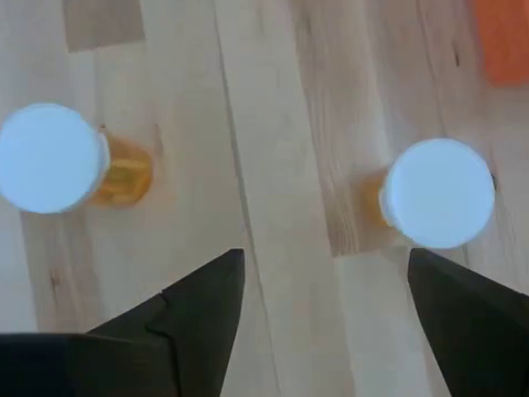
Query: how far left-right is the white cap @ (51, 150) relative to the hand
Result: In the left-right direction, the white cap @ (51, 150) is displaced from the claw by 0.109 m left.
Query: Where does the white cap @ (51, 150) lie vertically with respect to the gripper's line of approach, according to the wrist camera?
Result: To line the gripper up with the white cap @ (51, 150) in its own frame, it must move 0.024 m up.
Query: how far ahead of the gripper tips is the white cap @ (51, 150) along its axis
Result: Ignoring sideways offset, the white cap @ (51, 150) is ahead of the fingertips along the gripper's axis by 0.045 m.
